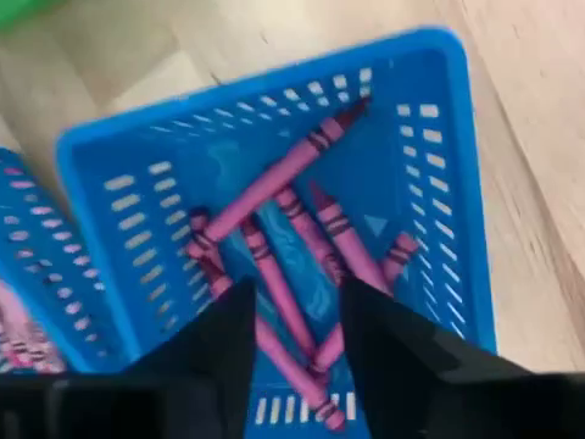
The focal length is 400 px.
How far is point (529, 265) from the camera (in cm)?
15.4
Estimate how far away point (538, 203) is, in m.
0.15
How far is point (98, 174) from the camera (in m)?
0.12
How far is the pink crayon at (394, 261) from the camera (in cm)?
15.8
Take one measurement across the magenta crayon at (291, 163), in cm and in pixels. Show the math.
Physical size ≈ 9.3 cm
Opposite edges: (188, 253), (366, 99)
Size in pixels = √((366 - 188)² + (253 - 99)²) = 235 px
